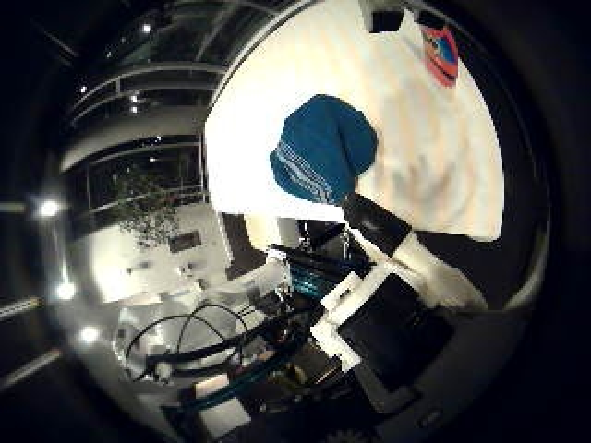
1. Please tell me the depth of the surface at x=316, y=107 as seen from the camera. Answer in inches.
10.1
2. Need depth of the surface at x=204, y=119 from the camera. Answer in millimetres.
1976
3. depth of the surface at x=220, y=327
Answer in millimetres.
254
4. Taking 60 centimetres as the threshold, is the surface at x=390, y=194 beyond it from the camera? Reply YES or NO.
NO.
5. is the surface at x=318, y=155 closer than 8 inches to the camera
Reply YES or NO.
NO.
